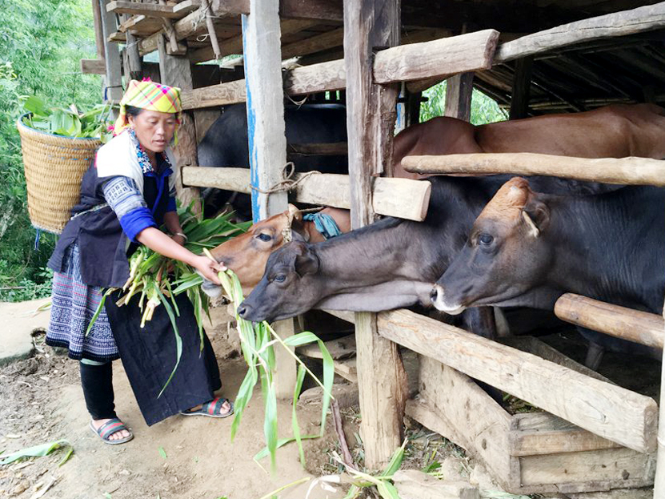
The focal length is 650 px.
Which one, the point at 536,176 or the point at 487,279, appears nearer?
the point at 487,279

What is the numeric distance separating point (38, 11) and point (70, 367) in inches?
296

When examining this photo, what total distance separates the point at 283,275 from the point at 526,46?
164 centimetres

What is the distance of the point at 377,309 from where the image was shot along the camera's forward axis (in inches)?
131

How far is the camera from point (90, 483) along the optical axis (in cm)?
379

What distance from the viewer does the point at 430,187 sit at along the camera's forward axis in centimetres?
292

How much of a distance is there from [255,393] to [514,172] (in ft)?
8.66

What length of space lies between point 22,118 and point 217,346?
2.38m

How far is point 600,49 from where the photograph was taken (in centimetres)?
593

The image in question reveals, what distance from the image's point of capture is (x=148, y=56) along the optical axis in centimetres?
768

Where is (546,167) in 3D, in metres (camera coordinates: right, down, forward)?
(0.79, -0.30, 2.36)

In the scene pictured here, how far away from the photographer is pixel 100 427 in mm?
4255

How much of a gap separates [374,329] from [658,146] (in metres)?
2.41

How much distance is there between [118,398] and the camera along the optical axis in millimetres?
4808

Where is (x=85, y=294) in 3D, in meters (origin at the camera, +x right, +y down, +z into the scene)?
(-1.49, 0.27, 3.97)

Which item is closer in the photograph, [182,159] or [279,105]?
[279,105]

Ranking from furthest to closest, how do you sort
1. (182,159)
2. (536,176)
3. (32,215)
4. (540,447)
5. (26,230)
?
(26,230) > (182,159) > (32,215) > (536,176) > (540,447)

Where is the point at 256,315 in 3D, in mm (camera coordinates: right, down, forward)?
(-391, 338, 3365)

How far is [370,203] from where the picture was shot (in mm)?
3313

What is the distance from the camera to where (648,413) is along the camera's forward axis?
1993 mm

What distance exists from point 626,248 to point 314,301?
154 cm

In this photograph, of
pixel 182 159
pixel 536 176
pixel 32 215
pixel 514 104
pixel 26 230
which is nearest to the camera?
pixel 536 176
